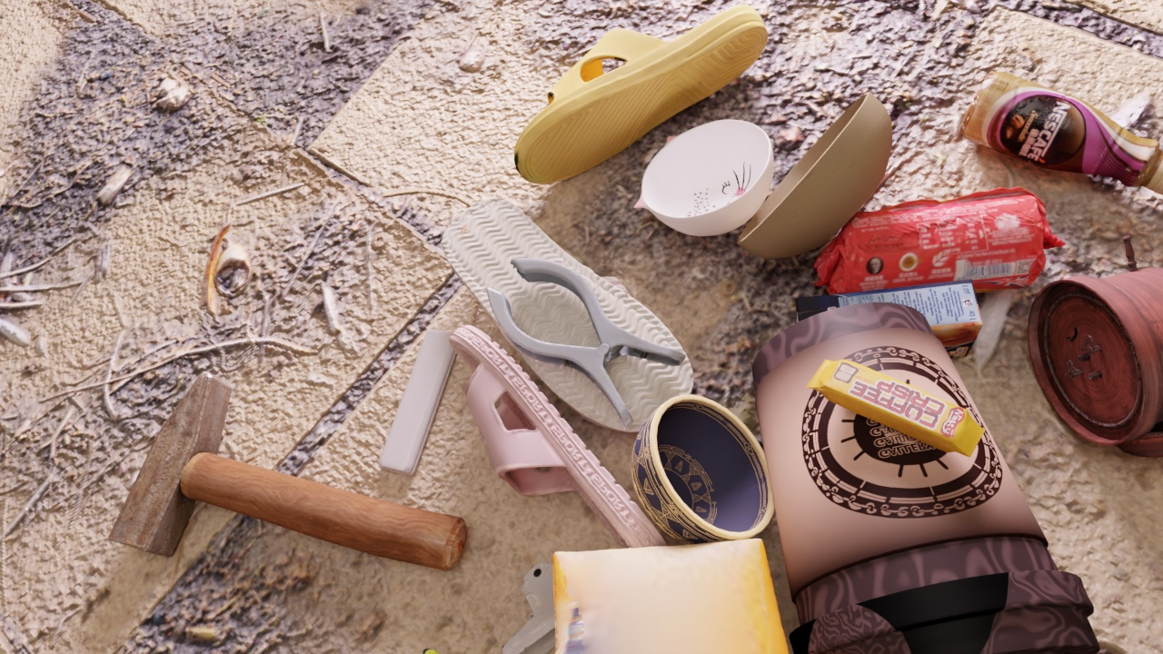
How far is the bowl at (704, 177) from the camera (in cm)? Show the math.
Edge pixels: (642, 176), (773, 176)
Real size ≈ 11.2 cm
Apparent size = 773 − 642 = 131 px
Focal length ≈ 830 px
Depth = focal length × real size ÷ apparent size = 830 × 11.2 ÷ 131 = 71.0 cm
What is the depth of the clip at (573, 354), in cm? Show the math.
Edge pixels: (525, 258), (670, 365)
Real size ≈ 14.3 cm
Apparent size = √((670 − 525)² + (365 − 258)²) = 180 px
Depth = focal length × real size ÷ apparent size = 830 × 14.3 ÷ 180 = 65.9 cm
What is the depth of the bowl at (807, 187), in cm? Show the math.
Edge pixels: (886, 110), (755, 256)
Real size ≈ 15.6 cm
Apparent size = √((886 − 755)² + (256 − 110)²) = 196 px
Depth = focal length × real size ÷ apparent size = 830 × 15.6 ÷ 196 = 66.1 cm
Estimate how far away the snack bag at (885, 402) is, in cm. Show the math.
Edge pixels: (816, 370), (979, 440)
Real size ≈ 10.4 cm
Apparent size = √((979 − 816)² + (440 − 370)²) = 177 px
Depth = focal length × real size ÷ apparent size = 830 × 10.4 ÷ 177 = 48.8 cm
